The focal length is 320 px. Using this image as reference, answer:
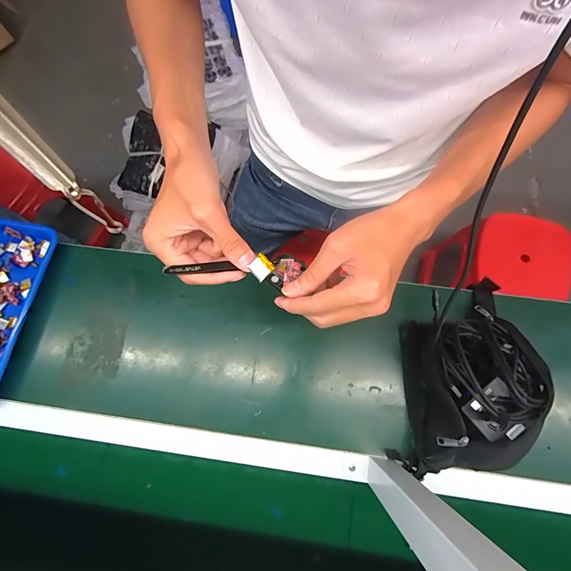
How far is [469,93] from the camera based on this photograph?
11.00 inches

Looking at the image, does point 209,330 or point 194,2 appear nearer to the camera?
point 194,2

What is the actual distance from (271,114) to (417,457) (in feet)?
1.686

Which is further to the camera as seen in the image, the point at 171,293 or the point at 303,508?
the point at 171,293

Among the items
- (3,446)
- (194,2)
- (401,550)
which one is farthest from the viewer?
(3,446)

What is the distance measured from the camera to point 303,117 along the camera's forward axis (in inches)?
14.60

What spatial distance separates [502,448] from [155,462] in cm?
51.3

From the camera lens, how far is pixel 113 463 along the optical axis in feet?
1.648

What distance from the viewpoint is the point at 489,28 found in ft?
0.753

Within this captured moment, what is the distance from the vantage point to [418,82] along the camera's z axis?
10.98 inches

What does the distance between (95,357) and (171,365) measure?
139mm

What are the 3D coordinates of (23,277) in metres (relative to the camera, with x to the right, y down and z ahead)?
(-0.486, -0.013, 0.604)

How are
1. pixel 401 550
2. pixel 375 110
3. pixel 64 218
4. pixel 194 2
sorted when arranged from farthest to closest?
pixel 64 218 → pixel 401 550 → pixel 194 2 → pixel 375 110

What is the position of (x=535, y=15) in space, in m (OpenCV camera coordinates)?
(0.164, -0.175, 0.217)

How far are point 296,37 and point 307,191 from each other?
221 mm

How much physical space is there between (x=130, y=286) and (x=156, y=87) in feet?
1.267

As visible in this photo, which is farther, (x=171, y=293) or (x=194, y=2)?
(x=171, y=293)

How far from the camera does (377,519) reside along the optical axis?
0.453 m

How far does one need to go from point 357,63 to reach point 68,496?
2.240ft

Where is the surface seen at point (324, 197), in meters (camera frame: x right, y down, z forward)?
(0.059, -0.128, 0.479)

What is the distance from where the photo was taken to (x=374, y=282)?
24.6 centimetres

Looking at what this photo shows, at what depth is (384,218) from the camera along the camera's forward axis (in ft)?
0.896

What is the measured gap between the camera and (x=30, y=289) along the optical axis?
1.908 ft
